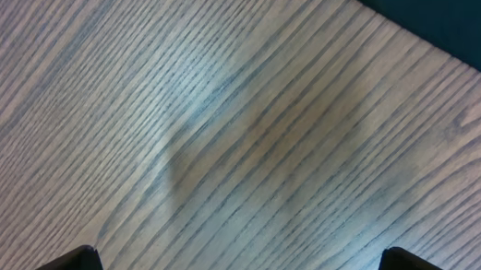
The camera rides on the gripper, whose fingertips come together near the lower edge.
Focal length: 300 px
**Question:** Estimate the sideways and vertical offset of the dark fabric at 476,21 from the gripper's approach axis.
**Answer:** 0.134 m to the right, then 0.069 m up.

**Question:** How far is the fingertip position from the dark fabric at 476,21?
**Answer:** 0.189 m.

